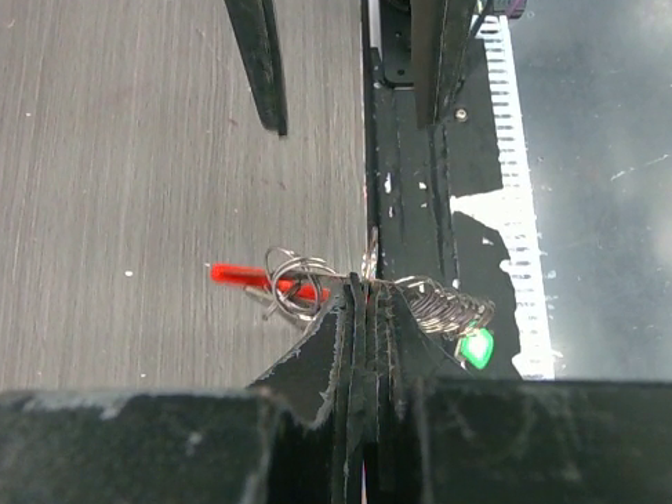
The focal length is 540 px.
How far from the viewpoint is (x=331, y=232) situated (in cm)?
44.0

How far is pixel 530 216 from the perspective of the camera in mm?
433

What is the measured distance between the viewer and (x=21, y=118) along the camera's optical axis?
477 millimetres

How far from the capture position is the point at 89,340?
1.408ft

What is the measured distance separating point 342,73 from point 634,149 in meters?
0.262

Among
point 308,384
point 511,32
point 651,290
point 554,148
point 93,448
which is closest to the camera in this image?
point 93,448

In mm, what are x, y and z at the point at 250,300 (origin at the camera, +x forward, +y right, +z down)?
(430, -66, 37)

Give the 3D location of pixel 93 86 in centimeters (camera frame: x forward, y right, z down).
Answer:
(48.2, -21.1, -14.5)

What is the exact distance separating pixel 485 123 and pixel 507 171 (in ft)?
0.153

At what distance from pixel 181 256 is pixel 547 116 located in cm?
32.9

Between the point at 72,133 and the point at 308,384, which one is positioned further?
the point at 72,133

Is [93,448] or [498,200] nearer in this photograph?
[93,448]

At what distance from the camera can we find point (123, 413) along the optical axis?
0.035 meters

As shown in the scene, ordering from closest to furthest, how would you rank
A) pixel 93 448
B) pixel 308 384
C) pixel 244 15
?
pixel 93 448 → pixel 308 384 → pixel 244 15

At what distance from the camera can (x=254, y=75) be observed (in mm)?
118

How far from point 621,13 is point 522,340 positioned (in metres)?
0.322

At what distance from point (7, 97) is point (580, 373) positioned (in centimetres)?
52.8

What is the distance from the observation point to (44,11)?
19.77 inches

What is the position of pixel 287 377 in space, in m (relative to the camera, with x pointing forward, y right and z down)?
(0.083, -0.007, 0.019)

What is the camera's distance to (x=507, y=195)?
1.437 ft

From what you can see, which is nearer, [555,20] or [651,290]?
[651,290]

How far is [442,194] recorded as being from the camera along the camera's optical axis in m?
0.441

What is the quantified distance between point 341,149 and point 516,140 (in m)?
0.150
